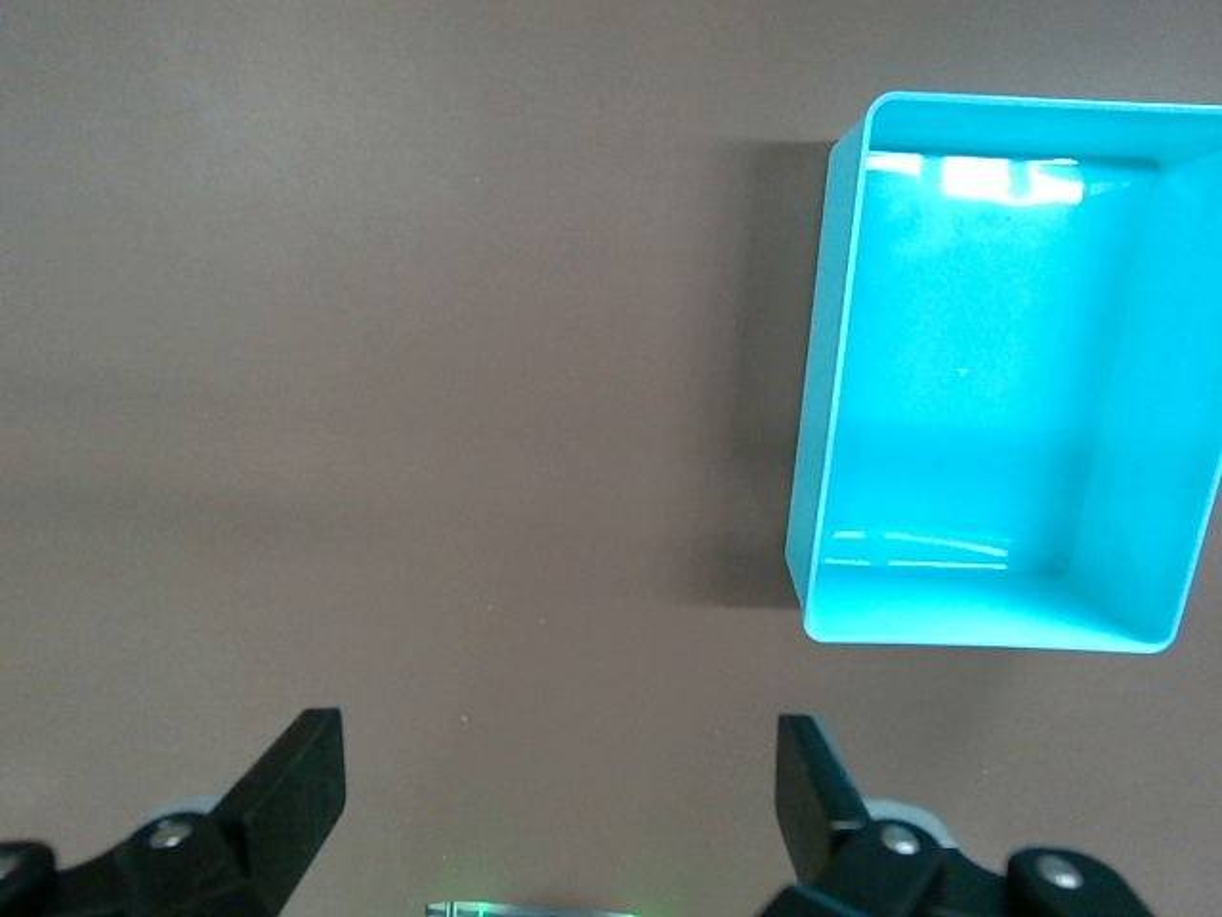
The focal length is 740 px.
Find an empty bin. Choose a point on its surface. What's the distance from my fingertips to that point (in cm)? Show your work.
Where the fingertips would meet: pixel (566, 730), depth: about 16.4 cm
Empty bin: pixel (823, 438), depth: about 44.2 cm
Forward = object depth - fingertip depth = 44.2 - 16.4 = 27.8 cm
Right of the fingertips: about 13.5 cm
Down from the fingertips: about -7.4 cm
Straight-line distance = sqrt(forward^2 + right^2 + down^2) = sqrt(27.8^2 + 13.5^2 + (-7.4)^2) = 31.8 cm
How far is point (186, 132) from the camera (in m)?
0.479
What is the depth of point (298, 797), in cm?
12.8
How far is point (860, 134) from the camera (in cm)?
39.8
